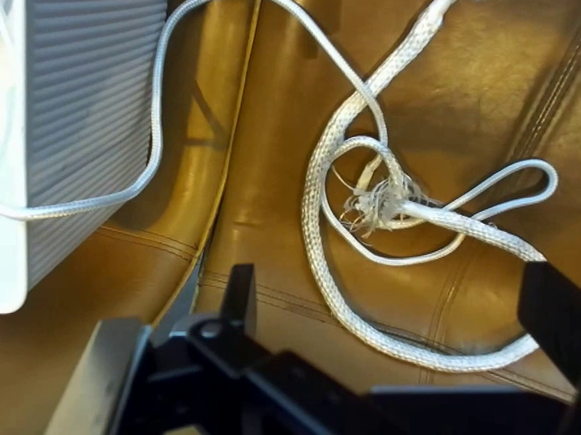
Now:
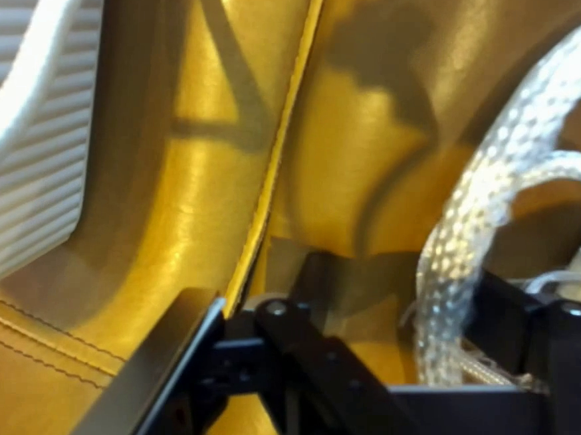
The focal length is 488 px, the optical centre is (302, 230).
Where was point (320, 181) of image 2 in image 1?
[248, 161]
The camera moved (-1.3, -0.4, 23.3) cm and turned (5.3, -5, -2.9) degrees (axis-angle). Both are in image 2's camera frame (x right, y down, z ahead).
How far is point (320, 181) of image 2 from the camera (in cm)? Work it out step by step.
In image 1: (248, 161)
Lens distortion: small
Corrected for the turn = (248, 161) rotated by (-5.3, 5, 2.9) degrees = (293, 205)
Disparity in x = 293 - 320 = -27 px
Pixels from centre = 293 - 302 = -9 px
Depth = (focal length · move right - pixels from centre · move ahead) / disparity = (488 · (-1.3) - (-9) · 23.3) / (-27) = (-634.4 - (-209.7)) / (-27) = -424.7 / (-27) = 15.7 cm
